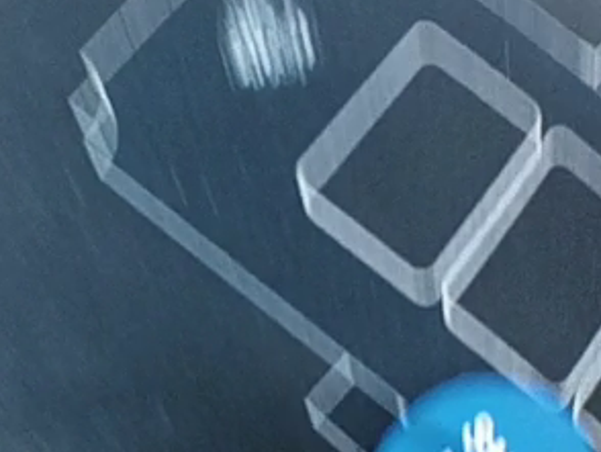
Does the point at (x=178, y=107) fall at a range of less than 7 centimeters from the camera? no
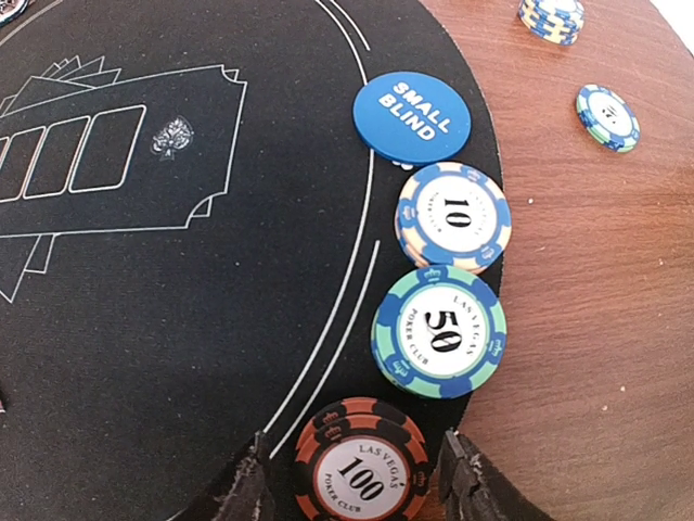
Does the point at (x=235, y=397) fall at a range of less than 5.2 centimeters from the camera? no
